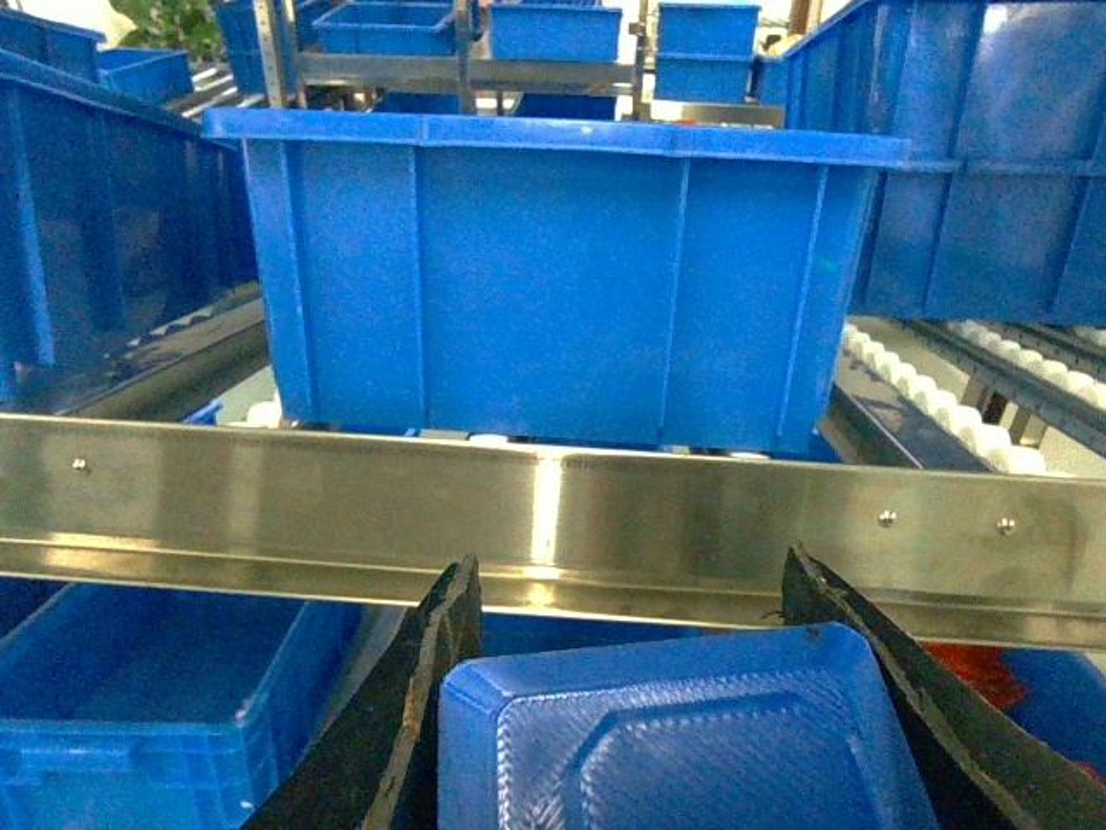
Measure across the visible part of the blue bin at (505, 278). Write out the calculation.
Physical span ~ 30.6 cm
Edges: (262, 268), (847, 293)
Apparent span = sqrt((847 - 262)**2 + (293 - 268)**2) = 586 px
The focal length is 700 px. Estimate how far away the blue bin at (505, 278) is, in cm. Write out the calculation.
Depth = focal length * physical span / apparent span = 700 * 30.6 / 586 = 36.6 cm
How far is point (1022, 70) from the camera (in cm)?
67.0
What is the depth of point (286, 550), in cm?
36.0
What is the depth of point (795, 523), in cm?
33.6
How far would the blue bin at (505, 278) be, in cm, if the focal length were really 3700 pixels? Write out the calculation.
Depth = focal length * physical span / apparent span = 3700 * 30.6 / 586 = 193.2 cm
